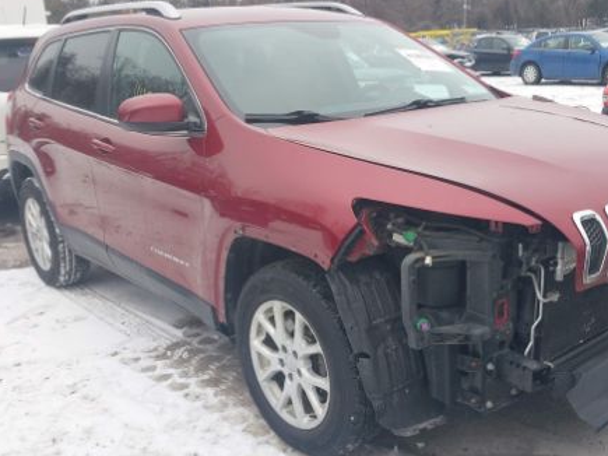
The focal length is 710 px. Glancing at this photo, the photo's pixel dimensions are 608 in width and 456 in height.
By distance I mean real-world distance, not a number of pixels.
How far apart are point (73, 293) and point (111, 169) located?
1.66 meters

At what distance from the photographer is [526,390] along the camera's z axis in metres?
2.57

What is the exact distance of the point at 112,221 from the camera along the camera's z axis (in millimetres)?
4258

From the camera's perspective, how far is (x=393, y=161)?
8.60ft

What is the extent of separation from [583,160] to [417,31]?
50.2 meters

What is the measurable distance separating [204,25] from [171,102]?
669mm

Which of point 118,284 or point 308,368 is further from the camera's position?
point 118,284

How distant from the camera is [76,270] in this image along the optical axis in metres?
5.36

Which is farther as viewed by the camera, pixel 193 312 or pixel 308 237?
pixel 193 312

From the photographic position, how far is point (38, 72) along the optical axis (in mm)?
5316

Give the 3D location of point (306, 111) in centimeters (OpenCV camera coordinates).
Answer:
(2, -54, 330)

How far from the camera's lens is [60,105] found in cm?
479

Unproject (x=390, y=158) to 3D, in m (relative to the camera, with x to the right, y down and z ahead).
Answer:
(0.32, -0.26, 2.65)

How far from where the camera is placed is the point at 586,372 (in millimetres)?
2722

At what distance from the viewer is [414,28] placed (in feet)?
176

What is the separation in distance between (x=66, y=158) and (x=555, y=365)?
131 inches

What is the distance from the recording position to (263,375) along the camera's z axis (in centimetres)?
323

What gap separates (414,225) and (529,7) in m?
61.8

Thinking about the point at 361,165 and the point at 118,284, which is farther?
the point at 118,284

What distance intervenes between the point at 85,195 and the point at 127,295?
1012mm

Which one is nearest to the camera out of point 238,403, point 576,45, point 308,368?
point 308,368

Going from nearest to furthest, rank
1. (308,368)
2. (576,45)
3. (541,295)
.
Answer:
(541,295)
(308,368)
(576,45)

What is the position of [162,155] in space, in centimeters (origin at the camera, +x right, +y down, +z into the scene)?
(-69, -35, 356)
